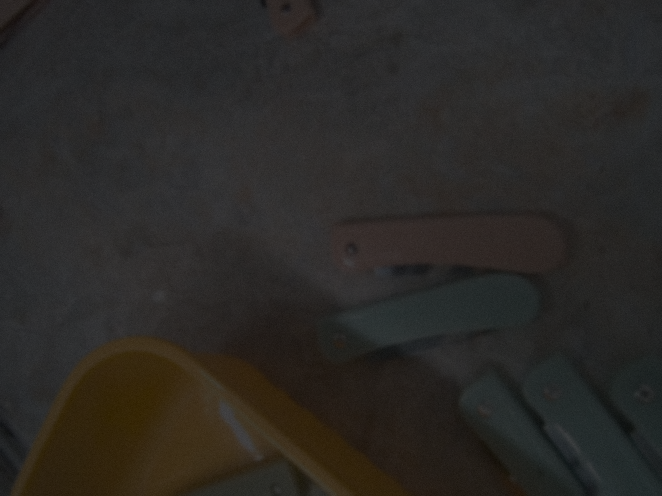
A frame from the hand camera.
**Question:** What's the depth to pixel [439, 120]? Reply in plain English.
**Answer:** Pixel [439, 120] appears at a camera distance of 0.213 meters.

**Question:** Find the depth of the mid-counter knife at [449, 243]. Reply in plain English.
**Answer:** The depth of the mid-counter knife at [449, 243] is 0.195 meters.

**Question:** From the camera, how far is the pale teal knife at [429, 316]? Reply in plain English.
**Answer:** The range from the camera to the pale teal knife at [429, 316] is 0.194 meters.

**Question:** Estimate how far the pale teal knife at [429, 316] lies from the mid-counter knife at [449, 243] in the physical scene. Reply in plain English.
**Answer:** A straight line from the mid-counter knife at [449, 243] to the pale teal knife at [429, 316] would be 0.031 meters long.

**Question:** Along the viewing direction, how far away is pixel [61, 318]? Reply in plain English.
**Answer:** Pixel [61, 318] lies at roughly 0.285 meters from the camera.

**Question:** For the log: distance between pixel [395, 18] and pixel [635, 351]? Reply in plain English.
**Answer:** As the crow flies, pixel [395, 18] to pixel [635, 351] is 0.177 meters.

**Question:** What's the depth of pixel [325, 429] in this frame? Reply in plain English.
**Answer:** The distance between the camera and pixel [325, 429] comes out to 0.192 meters.

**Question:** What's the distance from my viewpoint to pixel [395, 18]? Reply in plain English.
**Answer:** The camera depth at pixel [395, 18] is 0.227 meters.

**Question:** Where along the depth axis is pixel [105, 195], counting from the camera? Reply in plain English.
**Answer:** Relative to the camera, pixel [105, 195] sits at a depth of 0.283 meters.

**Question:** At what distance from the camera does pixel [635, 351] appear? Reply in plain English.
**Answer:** Measured from the camera, pixel [635, 351] is 0.171 meters away.

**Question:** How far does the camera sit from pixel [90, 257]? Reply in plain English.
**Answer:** Pixel [90, 257] sits 0.282 meters from the camera.

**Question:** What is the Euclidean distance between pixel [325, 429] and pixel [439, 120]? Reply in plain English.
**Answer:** Pixel [325, 429] and pixel [439, 120] sit about 0.143 meters from each other.

